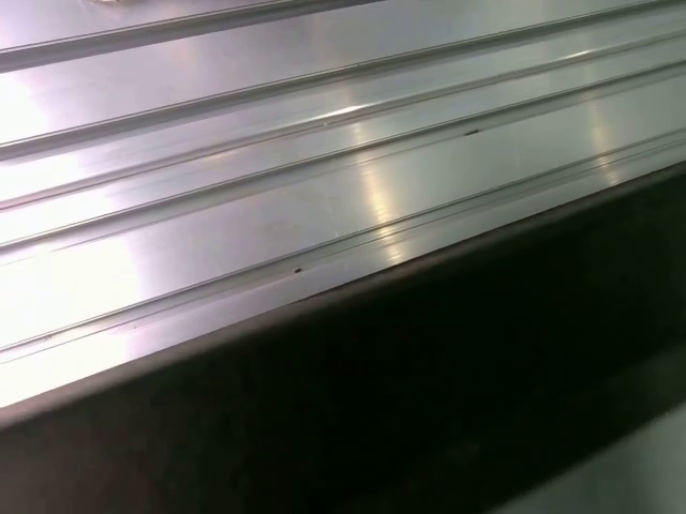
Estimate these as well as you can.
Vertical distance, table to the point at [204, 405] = 4.5 cm.
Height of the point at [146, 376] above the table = 4.9 cm.
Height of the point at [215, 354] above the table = 3.9 cm.
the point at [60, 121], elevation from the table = 0.0 cm.
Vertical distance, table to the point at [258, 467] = 3.7 cm.
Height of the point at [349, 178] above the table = 0.0 cm.
